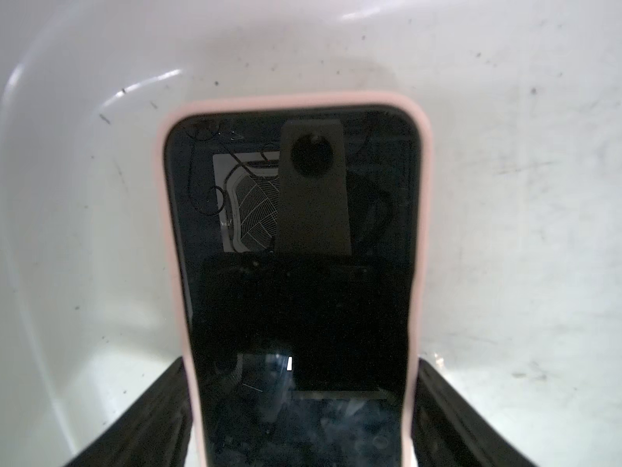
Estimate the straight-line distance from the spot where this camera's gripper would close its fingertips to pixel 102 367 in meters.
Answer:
0.075

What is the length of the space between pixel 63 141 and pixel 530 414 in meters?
0.176

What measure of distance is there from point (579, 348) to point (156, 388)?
0.131 metres

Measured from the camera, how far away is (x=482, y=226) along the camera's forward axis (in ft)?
0.267

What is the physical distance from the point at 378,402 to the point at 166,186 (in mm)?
85

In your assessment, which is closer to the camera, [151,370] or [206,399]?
[206,399]

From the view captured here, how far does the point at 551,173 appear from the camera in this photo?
0.077 meters

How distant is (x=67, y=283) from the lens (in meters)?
0.085

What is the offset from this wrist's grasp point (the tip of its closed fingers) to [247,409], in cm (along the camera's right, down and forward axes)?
(-1.6, 0.3, -1.6)

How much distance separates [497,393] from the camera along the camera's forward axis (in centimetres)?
9.7

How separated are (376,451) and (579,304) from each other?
77 mm

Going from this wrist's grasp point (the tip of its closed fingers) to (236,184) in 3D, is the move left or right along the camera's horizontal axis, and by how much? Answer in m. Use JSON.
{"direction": "left", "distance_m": 0.018}

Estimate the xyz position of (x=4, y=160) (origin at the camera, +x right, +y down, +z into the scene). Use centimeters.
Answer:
(-9.2, -2.0, 7.4)

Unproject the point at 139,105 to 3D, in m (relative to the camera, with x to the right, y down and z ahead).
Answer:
(-0.049, -0.034, 0.072)

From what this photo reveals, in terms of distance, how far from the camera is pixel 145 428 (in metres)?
0.060

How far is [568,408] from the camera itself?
0.317 ft

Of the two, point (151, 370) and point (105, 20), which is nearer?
point (105, 20)

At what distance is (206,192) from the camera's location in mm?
77

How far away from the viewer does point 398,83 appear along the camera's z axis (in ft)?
0.232

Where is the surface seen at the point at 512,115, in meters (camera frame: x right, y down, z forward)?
(0.055, -0.030, 0.073)

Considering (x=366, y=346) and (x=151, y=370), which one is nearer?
(x=366, y=346)

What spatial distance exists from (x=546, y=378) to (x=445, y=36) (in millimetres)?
108

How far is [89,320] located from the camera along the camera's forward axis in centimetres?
9.1
